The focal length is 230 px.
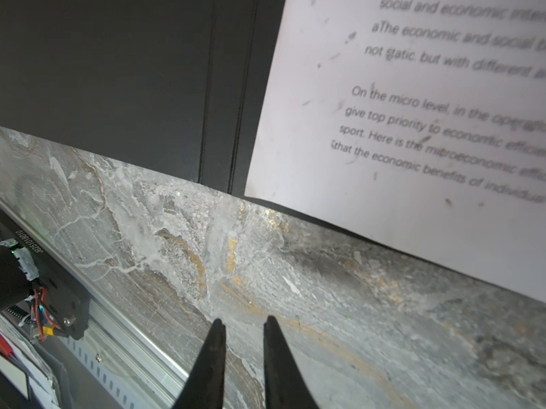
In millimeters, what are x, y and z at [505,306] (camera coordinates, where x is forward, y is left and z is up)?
(101, -87, -36)

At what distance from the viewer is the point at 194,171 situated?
0.413ft

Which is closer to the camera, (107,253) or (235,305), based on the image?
(235,305)

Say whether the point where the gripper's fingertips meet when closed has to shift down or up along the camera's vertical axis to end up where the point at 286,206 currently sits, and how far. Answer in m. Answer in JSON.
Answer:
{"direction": "up", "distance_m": 0.048}

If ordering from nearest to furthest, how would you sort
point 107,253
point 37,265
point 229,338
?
point 229,338
point 107,253
point 37,265

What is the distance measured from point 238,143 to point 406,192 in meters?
0.075

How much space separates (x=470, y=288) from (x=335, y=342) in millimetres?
64

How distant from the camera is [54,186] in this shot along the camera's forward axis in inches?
7.14

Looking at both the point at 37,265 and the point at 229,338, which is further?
the point at 37,265

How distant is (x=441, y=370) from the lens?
0.116 meters

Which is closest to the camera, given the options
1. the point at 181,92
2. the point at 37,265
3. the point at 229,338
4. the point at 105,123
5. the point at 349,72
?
the point at 349,72

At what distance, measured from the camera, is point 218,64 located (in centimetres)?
10.5

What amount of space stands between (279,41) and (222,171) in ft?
0.200

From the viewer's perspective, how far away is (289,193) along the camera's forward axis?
109mm

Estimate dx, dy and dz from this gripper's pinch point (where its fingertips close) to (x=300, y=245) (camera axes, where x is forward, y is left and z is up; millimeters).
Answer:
(27, -27, 29)

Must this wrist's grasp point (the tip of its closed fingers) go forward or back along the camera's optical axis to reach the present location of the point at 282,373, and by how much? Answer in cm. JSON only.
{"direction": "back", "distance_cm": 2.7}

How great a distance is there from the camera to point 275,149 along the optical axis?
0.107 m

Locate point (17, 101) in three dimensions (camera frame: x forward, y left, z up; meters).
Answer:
(0.155, 0.204, 0.077)

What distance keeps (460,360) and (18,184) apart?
1.194 ft

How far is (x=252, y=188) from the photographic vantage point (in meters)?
0.114

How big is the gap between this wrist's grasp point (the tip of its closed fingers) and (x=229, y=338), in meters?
0.075

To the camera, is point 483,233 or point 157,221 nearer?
point 483,233

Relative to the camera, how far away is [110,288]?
0.627ft

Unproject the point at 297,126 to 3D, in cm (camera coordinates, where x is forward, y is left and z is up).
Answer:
(10.1, -1.0, 3.2)

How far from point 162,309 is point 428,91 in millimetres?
202

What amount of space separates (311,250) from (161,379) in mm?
195

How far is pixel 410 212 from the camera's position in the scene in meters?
0.098
